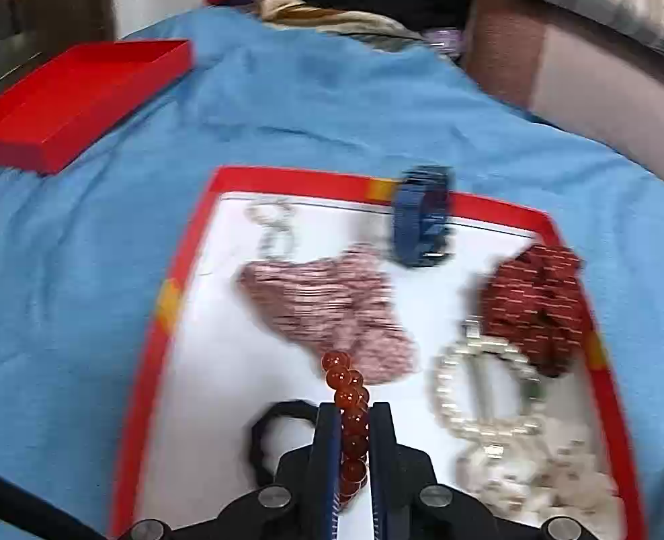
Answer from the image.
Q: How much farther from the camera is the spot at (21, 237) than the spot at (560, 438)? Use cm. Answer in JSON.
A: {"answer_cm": 8.4}
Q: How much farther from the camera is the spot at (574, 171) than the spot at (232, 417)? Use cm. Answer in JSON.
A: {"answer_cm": 22.1}
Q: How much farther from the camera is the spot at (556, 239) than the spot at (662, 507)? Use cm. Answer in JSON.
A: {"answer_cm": 12.1}
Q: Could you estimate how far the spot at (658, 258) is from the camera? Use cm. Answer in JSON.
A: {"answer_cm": 33.2}
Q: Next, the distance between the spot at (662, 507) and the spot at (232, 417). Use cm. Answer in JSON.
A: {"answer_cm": 27.5}
